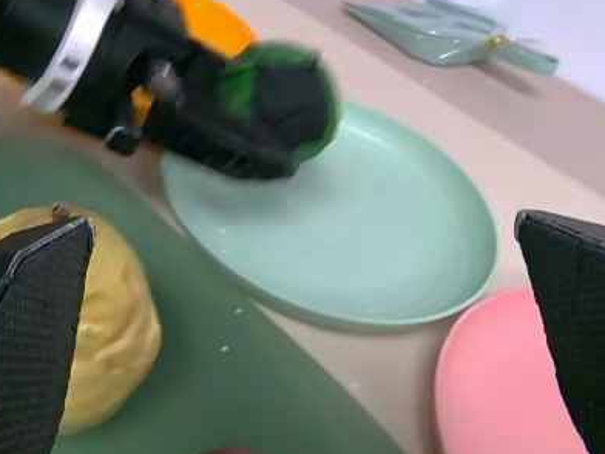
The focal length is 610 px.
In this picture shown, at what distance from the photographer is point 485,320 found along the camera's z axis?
313mm

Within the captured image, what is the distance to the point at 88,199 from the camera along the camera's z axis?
0.301 meters

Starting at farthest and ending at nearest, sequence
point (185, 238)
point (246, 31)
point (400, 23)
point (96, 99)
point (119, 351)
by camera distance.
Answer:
point (400, 23), point (246, 31), point (185, 238), point (96, 99), point (119, 351)

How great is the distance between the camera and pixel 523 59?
21.99 inches

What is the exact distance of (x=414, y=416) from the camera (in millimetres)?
268

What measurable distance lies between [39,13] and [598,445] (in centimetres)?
21.8

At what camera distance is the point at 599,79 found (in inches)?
24.47

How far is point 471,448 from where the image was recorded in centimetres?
25.7

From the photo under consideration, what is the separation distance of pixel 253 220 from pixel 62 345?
0.245m

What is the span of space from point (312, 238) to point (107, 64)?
146 millimetres

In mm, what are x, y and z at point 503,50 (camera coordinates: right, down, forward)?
(181, -160, 561)

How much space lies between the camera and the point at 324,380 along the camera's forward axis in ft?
0.875

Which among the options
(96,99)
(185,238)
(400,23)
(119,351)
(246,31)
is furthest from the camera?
(400,23)

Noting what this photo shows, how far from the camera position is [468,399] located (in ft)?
0.907

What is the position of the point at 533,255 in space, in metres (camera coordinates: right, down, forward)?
(0.036, 0.004, 0.099)

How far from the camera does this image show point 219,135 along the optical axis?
0.827 feet

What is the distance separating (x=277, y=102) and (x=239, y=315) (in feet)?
0.318

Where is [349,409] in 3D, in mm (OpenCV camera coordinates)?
(19, 76, 259)

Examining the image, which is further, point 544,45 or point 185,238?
point 544,45

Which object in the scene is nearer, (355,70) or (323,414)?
(323,414)

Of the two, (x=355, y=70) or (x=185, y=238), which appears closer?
(x=185, y=238)

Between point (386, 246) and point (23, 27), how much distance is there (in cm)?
21.3

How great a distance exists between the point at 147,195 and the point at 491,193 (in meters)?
0.238
